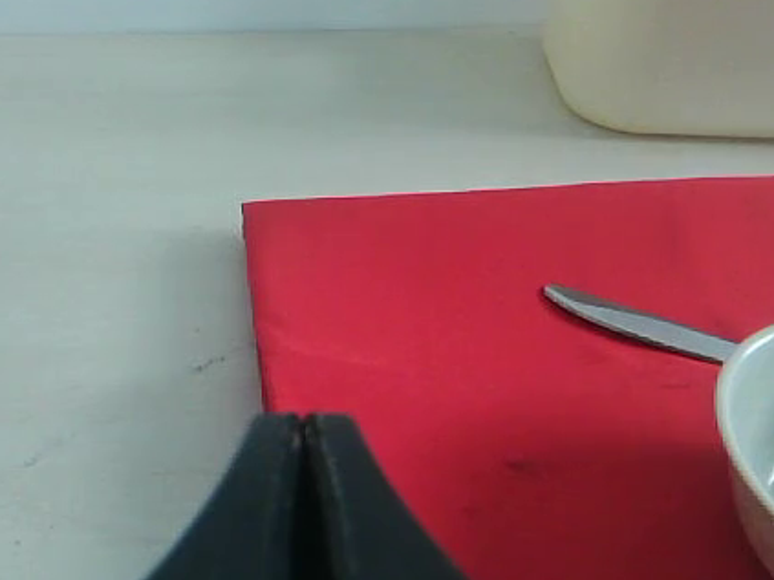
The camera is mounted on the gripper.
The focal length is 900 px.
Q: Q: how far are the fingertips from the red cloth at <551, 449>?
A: roughly 8.8 in
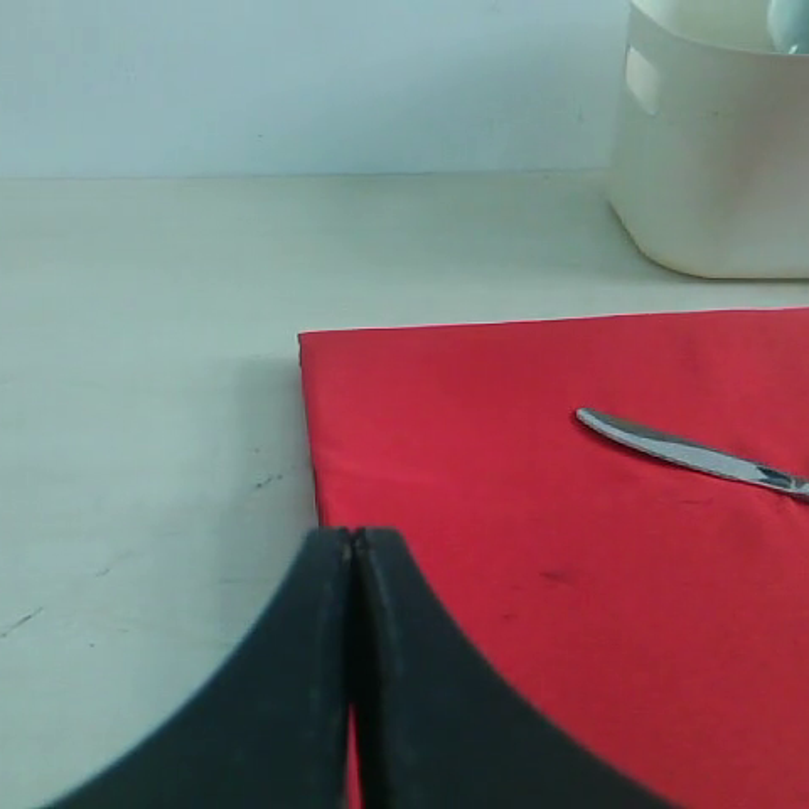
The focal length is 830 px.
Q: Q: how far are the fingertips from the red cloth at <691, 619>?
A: roughly 8.9 in
